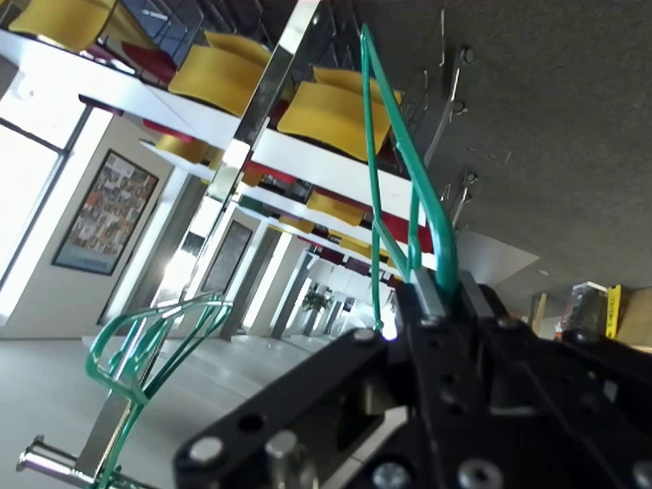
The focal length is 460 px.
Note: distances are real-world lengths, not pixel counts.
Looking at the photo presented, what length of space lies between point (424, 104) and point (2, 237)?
3.890 metres

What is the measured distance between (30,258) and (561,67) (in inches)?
180.83

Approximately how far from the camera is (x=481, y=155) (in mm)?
3242

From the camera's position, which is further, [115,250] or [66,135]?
[115,250]

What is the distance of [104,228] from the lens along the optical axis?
199.93 inches

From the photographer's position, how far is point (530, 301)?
8065mm

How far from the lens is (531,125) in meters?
2.578

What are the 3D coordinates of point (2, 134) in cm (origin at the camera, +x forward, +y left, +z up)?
(399.4, 266.7, 91.3)

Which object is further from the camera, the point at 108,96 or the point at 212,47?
the point at 108,96

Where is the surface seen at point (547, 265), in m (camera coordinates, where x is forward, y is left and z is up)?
(5.342, -2.606, -0.252)

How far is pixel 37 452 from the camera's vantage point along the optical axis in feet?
1.647

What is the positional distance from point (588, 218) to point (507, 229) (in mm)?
1214

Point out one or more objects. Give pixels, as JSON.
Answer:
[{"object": "green plastic hanger", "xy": [437, 210]}]

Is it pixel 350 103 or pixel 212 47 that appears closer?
pixel 350 103

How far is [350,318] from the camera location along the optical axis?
29.395ft

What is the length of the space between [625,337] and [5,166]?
600.4 centimetres

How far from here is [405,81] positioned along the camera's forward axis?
2719 mm

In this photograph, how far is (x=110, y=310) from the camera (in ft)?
18.652
